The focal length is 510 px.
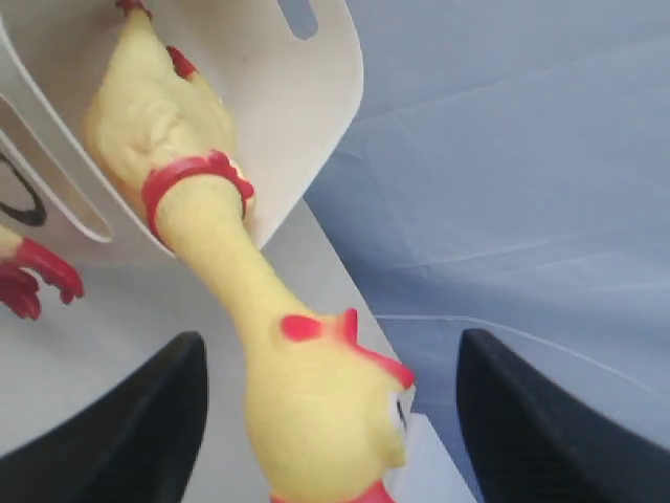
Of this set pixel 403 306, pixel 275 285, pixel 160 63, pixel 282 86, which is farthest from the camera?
pixel 403 306

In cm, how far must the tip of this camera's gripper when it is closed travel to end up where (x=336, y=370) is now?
4.3

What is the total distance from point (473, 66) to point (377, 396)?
438 millimetres

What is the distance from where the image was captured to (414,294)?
781 mm

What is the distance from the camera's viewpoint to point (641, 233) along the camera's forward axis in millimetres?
566

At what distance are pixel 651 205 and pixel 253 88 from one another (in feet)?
1.385

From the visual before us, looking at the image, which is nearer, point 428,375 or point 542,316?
point 542,316

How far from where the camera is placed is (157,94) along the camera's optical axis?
0.820ft

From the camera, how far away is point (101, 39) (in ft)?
1.212

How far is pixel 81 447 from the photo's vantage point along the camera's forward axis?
2.84 inches

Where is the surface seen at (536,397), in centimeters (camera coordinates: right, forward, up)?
(3.4, 8.7, -2.8)

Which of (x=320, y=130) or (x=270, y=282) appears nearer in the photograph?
(x=270, y=282)

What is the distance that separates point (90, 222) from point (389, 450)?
0.607ft

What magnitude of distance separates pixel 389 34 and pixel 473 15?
8.6 centimetres

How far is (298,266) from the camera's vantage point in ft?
1.810

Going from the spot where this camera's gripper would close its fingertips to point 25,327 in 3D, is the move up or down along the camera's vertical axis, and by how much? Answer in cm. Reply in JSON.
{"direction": "down", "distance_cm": 2.8}

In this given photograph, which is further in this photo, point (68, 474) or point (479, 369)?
point (479, 369)

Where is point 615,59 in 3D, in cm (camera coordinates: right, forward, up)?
(25.0, 46.3, 15.1)

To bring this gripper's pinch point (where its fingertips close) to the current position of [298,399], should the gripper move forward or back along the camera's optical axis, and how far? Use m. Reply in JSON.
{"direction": "forward", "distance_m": 0.041}

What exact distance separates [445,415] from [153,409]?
908 millimetres

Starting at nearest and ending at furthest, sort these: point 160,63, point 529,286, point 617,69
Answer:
1. point 160,63
2. point 617,69
3. point 529,286

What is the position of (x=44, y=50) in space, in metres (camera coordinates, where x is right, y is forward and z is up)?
(-0.188, 0.339, 0.116)

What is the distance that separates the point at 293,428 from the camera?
16.0cm

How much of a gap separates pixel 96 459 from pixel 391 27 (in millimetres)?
520

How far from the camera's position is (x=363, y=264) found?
784mm

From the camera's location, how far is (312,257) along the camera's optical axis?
0.576 meters

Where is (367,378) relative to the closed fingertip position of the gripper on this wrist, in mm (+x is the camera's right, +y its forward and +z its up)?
(11, 38, -14)
